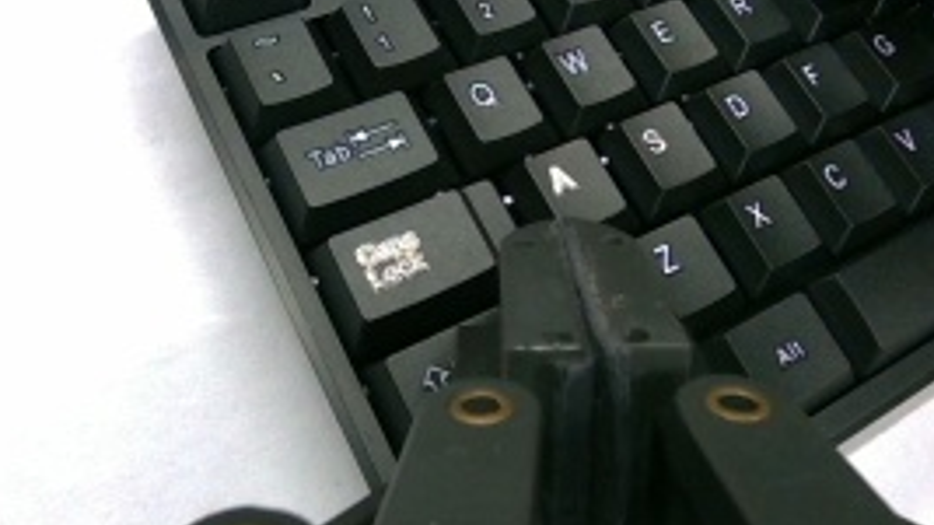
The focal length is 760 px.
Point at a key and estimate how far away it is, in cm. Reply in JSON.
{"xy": [355, 166], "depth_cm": 11.6}
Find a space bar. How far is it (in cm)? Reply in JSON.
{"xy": [904, 292], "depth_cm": 12.7}
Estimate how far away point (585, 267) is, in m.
0.087
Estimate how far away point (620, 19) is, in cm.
13.9
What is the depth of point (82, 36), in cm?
13.9
